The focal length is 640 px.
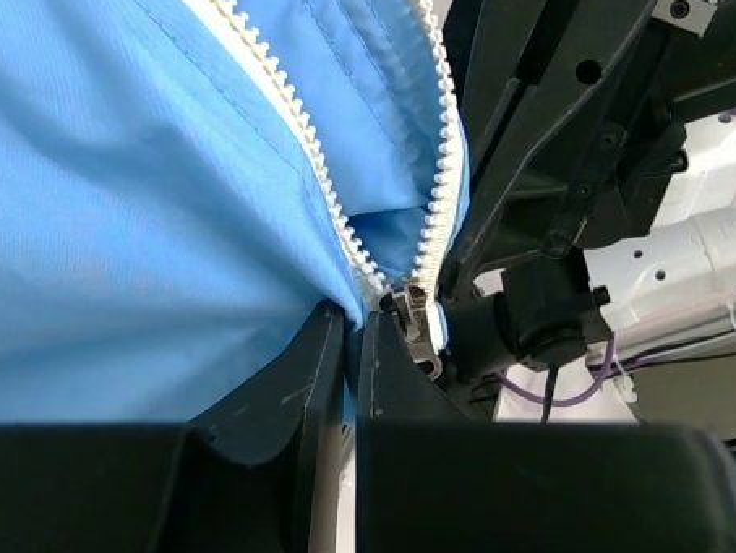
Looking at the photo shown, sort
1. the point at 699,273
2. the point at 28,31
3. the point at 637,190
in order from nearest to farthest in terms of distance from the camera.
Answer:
the point at 28,31 < the point at 637,190 < the point at 699,273

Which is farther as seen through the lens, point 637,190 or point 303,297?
point 637,190

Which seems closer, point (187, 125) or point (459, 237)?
point (187, 125)

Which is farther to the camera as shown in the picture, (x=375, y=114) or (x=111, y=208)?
(x=375, y=114)

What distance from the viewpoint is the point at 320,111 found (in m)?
0.141

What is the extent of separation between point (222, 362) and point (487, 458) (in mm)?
115

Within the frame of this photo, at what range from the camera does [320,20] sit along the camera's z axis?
0.456 ft

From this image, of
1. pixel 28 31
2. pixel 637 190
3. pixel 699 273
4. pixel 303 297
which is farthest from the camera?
pixel 699 273

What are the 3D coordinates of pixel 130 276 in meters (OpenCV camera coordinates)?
(-0.046, 0.000, 0.125)

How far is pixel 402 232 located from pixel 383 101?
0.104 feet

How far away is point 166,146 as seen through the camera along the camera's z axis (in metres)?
0.117

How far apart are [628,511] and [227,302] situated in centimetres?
11.0

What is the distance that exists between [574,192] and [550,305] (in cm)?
26.1

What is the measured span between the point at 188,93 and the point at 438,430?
0.098 m

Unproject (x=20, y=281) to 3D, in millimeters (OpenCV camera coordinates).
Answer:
(-66, 1, 121)

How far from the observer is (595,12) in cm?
18.2

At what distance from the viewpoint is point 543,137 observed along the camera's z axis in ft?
0.569

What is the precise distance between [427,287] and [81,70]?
8.7 centimetres

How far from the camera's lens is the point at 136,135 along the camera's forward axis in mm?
116

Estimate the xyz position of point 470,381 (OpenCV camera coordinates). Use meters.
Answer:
(0.090, 0.091, 0.558)

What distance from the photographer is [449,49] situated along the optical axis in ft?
0.673

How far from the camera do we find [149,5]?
0.364 feet

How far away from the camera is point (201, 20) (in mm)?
114
